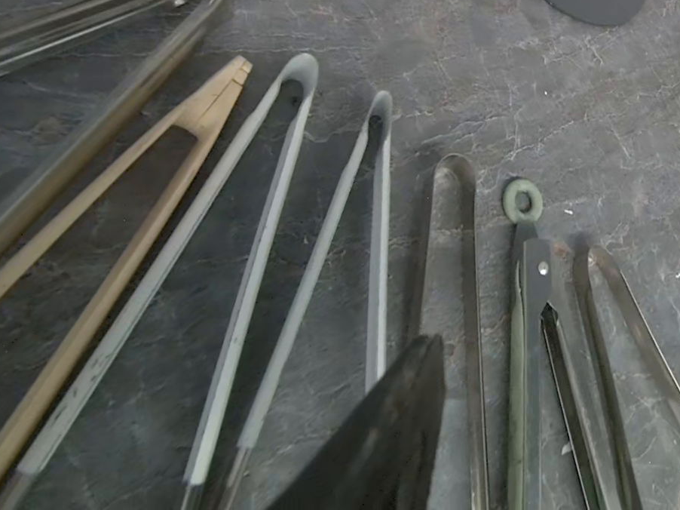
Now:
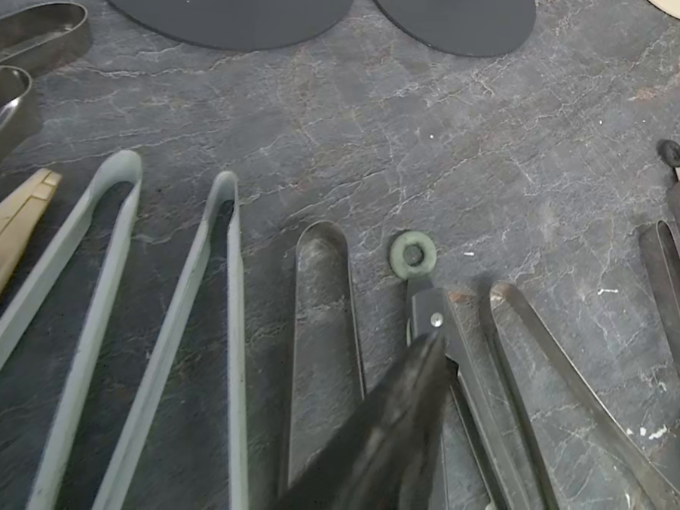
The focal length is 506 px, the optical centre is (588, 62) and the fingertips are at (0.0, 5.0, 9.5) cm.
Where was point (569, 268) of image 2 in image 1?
[653, 246]
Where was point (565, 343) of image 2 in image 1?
[645, 316]
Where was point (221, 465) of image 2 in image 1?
[358, 351]
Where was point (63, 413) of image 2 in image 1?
[250, 277]
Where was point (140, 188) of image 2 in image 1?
[314, 91]
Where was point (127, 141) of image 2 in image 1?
[297, 42]
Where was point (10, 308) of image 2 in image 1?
[215, 175]
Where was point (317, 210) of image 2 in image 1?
[445, 141]
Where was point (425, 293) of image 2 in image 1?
[534, 241]
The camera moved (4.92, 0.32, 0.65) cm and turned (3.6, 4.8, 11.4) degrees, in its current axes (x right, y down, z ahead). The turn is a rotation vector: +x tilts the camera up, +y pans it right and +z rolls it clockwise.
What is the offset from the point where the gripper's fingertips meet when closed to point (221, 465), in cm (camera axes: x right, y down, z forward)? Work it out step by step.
In image 1: (358, 351)
Lens distortion: small
Corrected for the turn = (358, 351) rotated by (-3.6, -4.8, -11.4) degrees = (365, 455)
Shift in x = 365 - 221 = 144 px
Pixels from centre = 365 - 588 = -223 px
Depth = (focal length × move right - pixels from centre × move ahead) / shift = (506 × 4.92 - (-223) × 0.65) / 144 = (2489.52 - (-144.95)) / 144 = 2634.47 / 144 = 18.3 cm
Right of the camera ≈ -13.3 cm
Down from the camera ≈ 13.7 cm
Offset = (right, down, depth) - fingertips = (-13.3, 13.7, 18.3) - (0.0, 5.0, 9.5) = (-13.3, 8.7, 8.8) cm
Between the fingers? no
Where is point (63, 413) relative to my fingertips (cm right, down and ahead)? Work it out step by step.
In image 1: (250, 277)
Lens distortion: small
Corrected for the turn = (250, 277) rotated by (-3.6, -4.8, -11.4) degrees = (230, 404)
Shift in x = 230 - 63 = 167 px
Pixels from centre = 230 - 588 = -358 px
Depth = (focal length × move right - pixels from centre × move ahead) / shift = (506 × 4.92 - (-358) × 0.65) / 167 = (2489.52 - (-232.7)) / 167 = 2722.22 / 167 = 16.3 cm
Right of the camera ≈ -17.0 cm
Down from the camera ≈ 10.6 cm
Offset = (right, down, depth) - fingertips = (-17.0, 10.6, 16.3) - (0.0, 5.0, 9.5) = (-17.0, 5.6, 6.8) cm
Between the fingers? no
